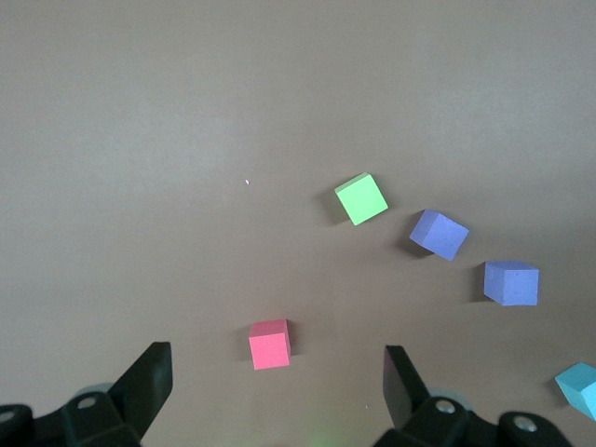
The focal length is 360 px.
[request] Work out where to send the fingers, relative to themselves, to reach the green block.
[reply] Right: 10.3 cm, then up: 7.3 cm, then forward: 40.8 cm
